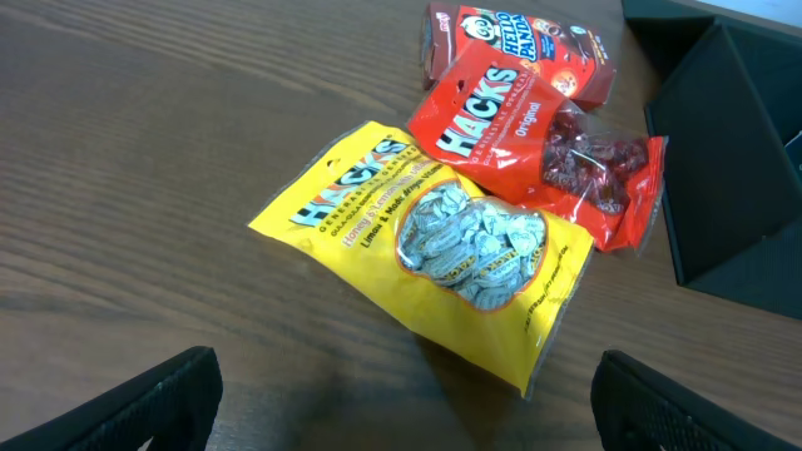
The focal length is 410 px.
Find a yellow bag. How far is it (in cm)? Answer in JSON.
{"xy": [466, 263], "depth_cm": 18.8}
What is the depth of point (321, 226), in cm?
21.0
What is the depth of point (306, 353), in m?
0.192
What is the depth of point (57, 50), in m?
0.277
